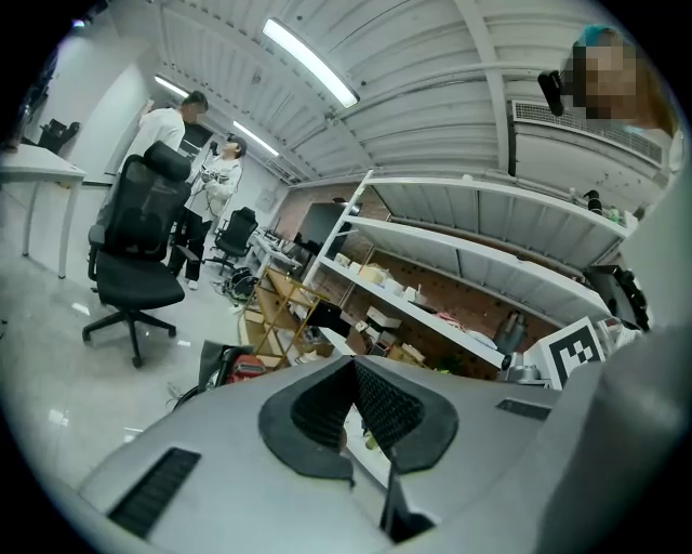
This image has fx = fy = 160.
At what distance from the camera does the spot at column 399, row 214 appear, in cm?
roughly 172.6 centimeters
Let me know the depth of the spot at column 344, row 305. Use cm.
roughly 187.2 centimeters
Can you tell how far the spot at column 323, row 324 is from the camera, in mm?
roughly 1114 millimeters
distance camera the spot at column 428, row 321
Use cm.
roughly 71.1 centimeters
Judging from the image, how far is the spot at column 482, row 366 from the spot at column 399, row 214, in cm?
roughly 162.5 centimeters
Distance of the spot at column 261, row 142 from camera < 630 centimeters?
yes
